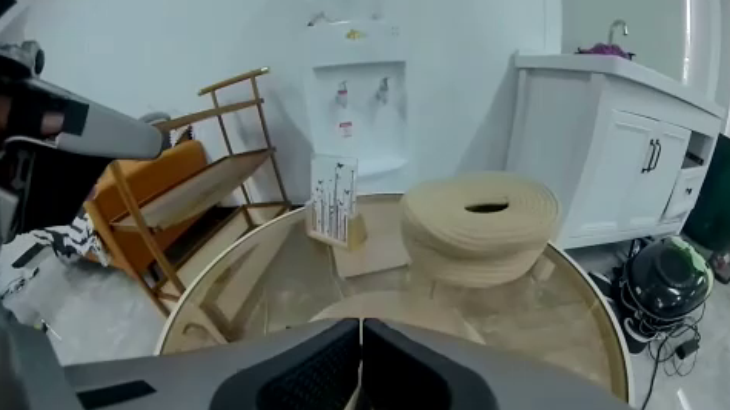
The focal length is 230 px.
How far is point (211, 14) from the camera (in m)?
0.77
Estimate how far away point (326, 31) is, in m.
0.48
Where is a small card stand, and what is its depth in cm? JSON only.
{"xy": [332, 201], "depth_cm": 36.4}
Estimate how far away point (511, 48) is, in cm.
75.2
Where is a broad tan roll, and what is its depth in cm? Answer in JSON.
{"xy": [483, 223], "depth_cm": 24.4}
